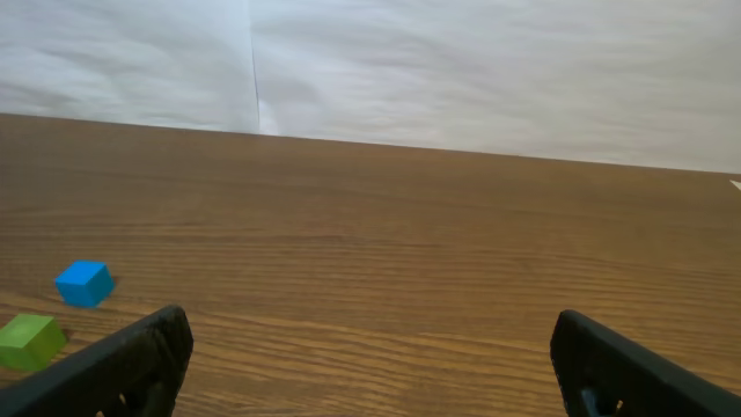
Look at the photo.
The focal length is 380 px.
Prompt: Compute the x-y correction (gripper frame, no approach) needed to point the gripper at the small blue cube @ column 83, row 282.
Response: left by 235 mm; down by 121 mm

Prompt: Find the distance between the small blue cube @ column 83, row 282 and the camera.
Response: 306 mm

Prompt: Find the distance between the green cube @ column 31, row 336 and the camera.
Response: 256 mm

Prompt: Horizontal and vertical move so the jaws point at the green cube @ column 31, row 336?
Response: left by 231 mm; down by 122 mm

